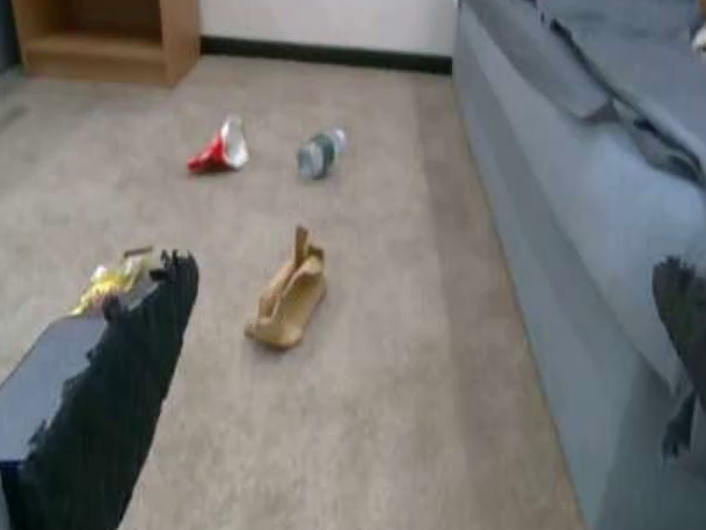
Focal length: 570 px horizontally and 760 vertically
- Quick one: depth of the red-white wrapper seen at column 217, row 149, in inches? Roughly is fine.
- Roughly 46 inches.
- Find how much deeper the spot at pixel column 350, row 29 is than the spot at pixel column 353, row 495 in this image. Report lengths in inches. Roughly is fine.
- Roughly 49 inches.
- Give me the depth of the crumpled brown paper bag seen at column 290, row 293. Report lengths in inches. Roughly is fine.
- Roughly 31 inches.
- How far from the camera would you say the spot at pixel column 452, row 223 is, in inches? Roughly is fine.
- Roughly 42 inches.
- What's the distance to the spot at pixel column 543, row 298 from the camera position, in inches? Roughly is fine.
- Roughly 28 inches.
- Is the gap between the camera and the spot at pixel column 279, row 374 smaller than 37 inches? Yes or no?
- Yes.
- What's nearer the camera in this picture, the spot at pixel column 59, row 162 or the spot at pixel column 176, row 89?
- The spot at pixel column 59, row 162.
